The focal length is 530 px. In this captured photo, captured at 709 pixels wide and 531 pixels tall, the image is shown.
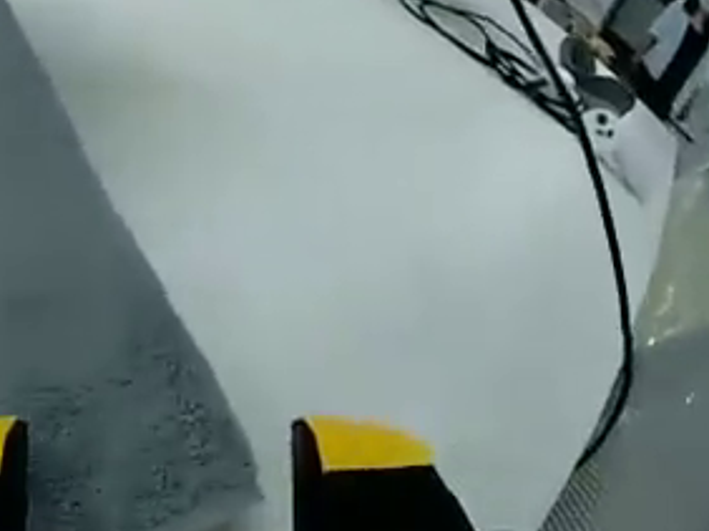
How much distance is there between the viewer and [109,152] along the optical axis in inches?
8.25

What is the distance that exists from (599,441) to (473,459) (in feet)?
0.36

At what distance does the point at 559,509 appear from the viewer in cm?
22.5

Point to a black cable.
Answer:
[604,202]

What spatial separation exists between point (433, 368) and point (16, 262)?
17.5 cm

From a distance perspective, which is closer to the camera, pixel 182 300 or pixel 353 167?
pixel 182 300

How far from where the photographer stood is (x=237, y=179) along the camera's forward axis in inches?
9.60

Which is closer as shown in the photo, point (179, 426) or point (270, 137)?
point (179, 426)

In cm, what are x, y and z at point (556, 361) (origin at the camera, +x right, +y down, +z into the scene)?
(12.2, 5.8, 29.5)

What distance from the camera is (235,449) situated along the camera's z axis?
6.14 inches

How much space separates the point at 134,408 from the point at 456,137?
0.34 m

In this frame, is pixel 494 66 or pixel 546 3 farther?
pixel 546 3

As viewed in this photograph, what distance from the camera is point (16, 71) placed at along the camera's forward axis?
0.20 metres

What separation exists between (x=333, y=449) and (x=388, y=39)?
47.9cm

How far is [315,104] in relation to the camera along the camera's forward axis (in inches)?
13.06

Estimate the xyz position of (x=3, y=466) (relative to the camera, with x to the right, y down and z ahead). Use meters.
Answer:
(-0.059, 0.040, 0.077)

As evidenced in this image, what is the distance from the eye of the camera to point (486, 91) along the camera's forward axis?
0.55 m

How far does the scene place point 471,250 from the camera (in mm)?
316

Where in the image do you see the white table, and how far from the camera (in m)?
(380,174), 0.315 m
